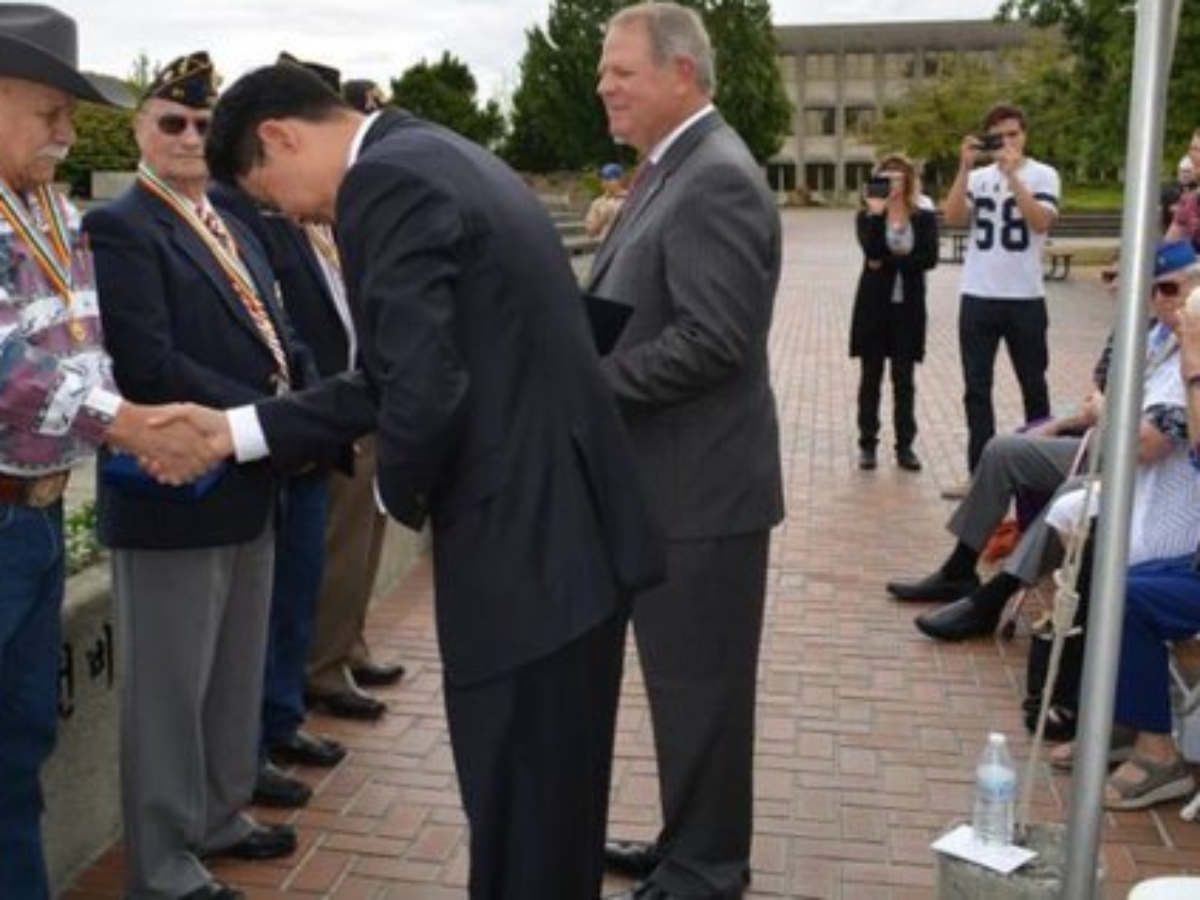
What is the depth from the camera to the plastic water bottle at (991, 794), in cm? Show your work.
Opposite edges: (999, 732), (992, 843)
Physical size across the line of sight ≈ 25.7 cm
Apparent size = √((999 - 992)² + (843 - 732)²) = 111 px
Focal length ≈ 1520 px
Depth = focal length · physical size / apparent size = 1520 · 25.7 / 111 = 351.9 cm
